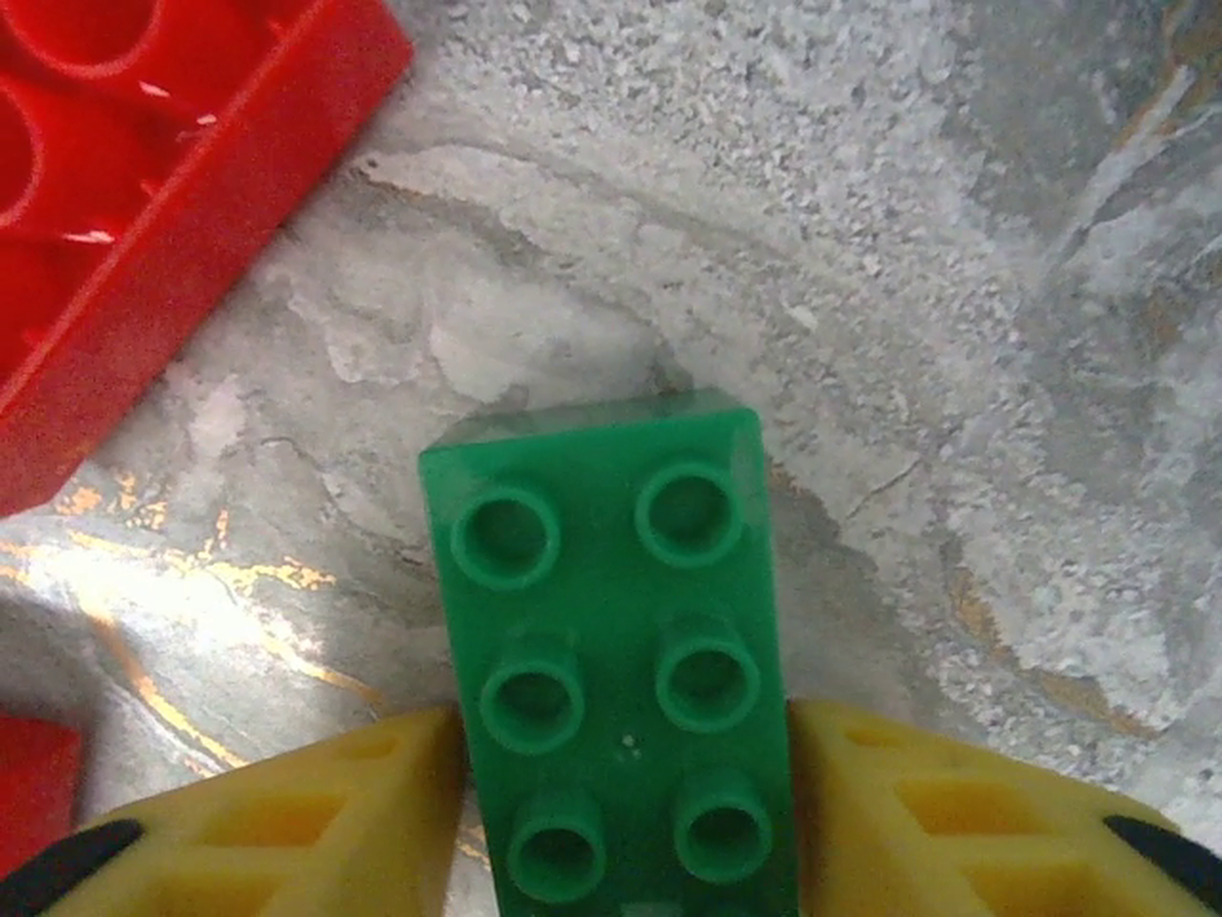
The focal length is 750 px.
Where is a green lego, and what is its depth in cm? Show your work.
Location: (604, 539)
Edge pixels: (461, 687), (778, 650)
Size in pixels = √((778 − 461)² + (687 − 650)²) = 319 px
True size ≈ 3.1 cm
Depth = focal length × true size ÷ size in pixels = 750 × 3.1 ÷ 319 = 7.3 cm
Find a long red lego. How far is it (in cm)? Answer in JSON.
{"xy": [172, 125], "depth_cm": 6.6}
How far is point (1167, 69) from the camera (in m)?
0.08
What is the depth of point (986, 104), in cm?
8.0
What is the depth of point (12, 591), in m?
0.09
